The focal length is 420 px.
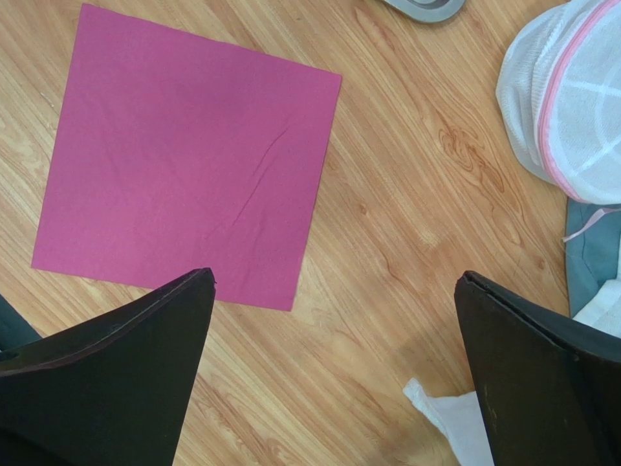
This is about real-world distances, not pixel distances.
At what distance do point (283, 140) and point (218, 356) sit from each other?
0.19m

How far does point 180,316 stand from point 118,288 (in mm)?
240

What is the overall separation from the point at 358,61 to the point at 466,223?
17.0 cm

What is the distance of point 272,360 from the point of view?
0.35 meters

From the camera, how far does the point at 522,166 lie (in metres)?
0.37

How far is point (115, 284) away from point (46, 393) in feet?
0.94

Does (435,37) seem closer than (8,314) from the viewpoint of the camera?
No

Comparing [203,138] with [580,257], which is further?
[580,257]

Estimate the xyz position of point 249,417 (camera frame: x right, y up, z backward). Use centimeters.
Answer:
(-5.1, -15.6, -35.6)

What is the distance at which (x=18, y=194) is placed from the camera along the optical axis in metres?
0.32

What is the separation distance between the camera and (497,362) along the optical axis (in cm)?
10.8

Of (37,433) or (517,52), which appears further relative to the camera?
(517,52)

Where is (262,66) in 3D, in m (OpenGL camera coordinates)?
(-0.038, 0.133, -0.335)

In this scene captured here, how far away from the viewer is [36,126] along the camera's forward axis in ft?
1.04

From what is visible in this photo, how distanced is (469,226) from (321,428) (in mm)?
222

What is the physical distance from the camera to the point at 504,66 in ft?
1.13

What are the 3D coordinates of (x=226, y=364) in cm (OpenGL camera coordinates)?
(-6.9, -10.9, -35.0)

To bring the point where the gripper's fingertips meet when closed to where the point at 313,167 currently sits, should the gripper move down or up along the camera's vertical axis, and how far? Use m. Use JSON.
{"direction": "up", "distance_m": 0.071}

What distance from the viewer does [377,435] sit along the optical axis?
37.3 centimetres

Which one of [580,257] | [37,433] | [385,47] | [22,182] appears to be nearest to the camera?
[37,433]

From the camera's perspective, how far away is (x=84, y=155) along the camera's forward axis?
0.32m

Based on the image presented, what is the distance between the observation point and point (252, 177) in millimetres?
341

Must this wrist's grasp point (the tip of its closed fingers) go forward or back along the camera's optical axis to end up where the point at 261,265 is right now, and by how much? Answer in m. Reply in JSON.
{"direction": "forward", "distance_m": 0.197}

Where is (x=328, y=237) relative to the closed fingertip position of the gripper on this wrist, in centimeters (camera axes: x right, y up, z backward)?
(0.8, 1.3, -20.4)

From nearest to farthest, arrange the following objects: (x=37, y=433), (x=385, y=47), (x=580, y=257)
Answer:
(x=37, y=433) → (x=385, y=47) → (x=580, y=257)

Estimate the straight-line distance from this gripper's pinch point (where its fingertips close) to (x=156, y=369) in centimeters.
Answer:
6.5

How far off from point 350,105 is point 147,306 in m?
0.28
